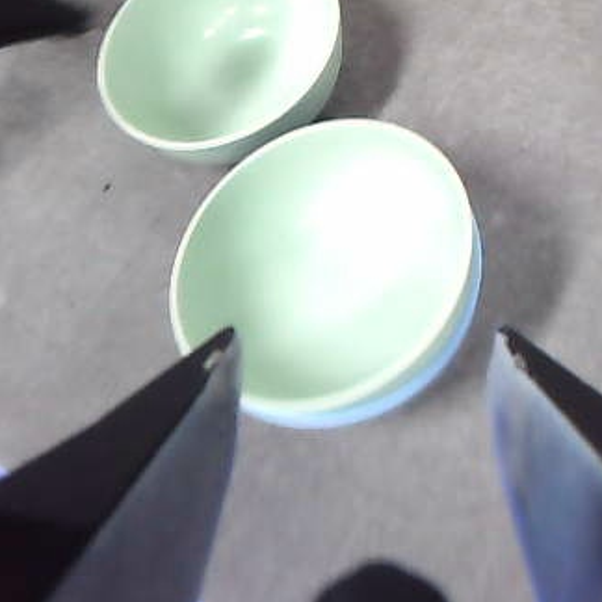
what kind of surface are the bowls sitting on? They're on a flat grey surface.
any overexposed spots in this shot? Yes, the inside of the middle bowl is blown out to white.
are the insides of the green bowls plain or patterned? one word Plain
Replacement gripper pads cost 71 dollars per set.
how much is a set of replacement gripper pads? A set costs 71 dollars.
Camera view: the blue bowl @ (402, 391) left or right of the gripper? Reply in plain English. Right, judging by the image.
